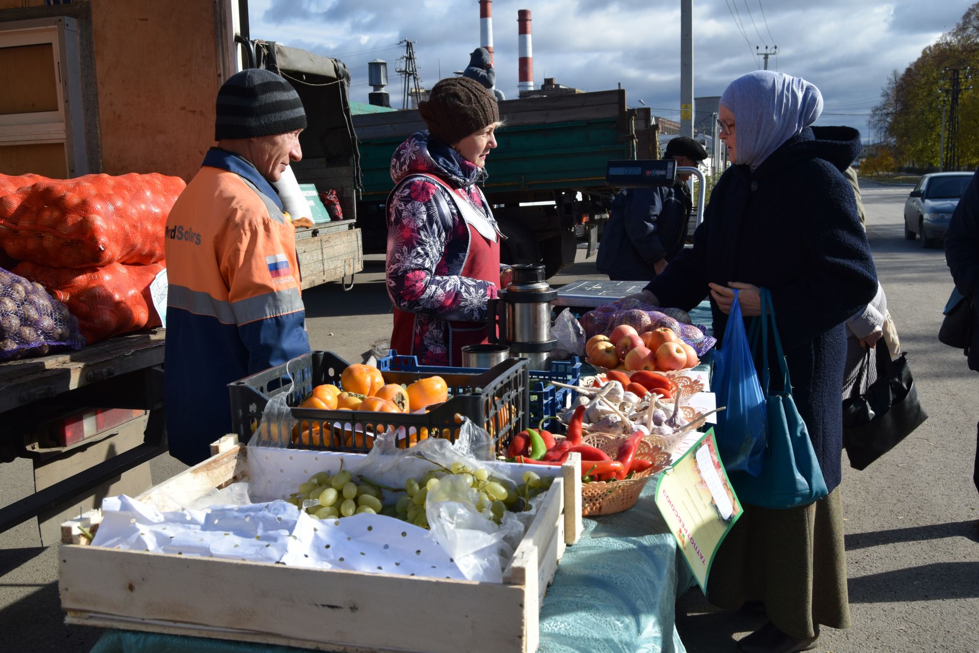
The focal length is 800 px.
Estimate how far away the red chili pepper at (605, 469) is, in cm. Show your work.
Opposite edges: (581, 468), (623, 467)
Physical size ≈ 10.3 cm
Apparent size = √((623 - 581)² + (468 - 467)²) = 42 px
Depth = focal length × physical size / apparent size = 800 × 10.3 / 42 = 196.2 cm
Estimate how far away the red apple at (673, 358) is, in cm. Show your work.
Opposite edges: (655, 356), (687, 356)
Physical size ≈ 11.8 cm
Apparent size = 687 - 655 = 32 px
Depth = focal length × physical size / apparent size = 800 × 11.8 / 32 = 295.0 cm
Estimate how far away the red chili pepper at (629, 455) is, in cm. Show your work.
Opposite edges: (637, 431), (617, 479)
Physical size ≈ 13.2 cm
Apparent size = √((637 - 617)² + (479 - 431)²) = 52 px
Depth = focal length × physical size / apparent size = 800 × 13.2 / 52 = 203.1 cm
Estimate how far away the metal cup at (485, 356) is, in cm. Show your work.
Opposite edges: (461, 356), (509, 355)
Physical size ≈ 15.1 cm
Apparent size = √((509 - 461)² + (356 - 355)²) = 48 px
Depth = focal length × physical size / apparent size = 800 × 15.1 / 48 = 251.7 cm
